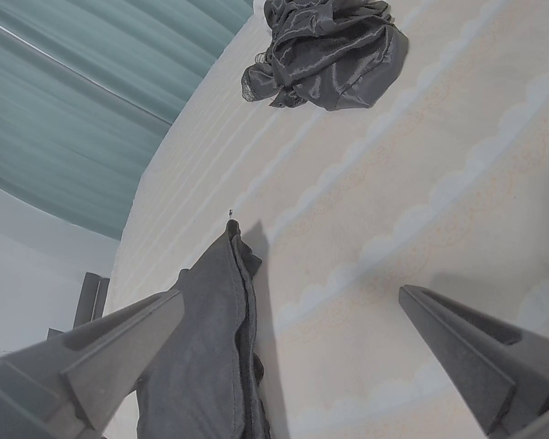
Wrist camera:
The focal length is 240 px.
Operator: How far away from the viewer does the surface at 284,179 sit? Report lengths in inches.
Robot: Roughly 9 inches.
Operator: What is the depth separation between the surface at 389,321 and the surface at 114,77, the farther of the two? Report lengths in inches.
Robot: Roughly 44 inches.
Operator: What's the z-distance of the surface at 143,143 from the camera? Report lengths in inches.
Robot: Roughly 66 inches.
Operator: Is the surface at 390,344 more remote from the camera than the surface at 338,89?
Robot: No.
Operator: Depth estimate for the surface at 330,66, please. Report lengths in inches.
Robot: Roughly 8 inches.
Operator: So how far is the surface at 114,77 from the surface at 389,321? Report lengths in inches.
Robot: Roughly 75 inches.
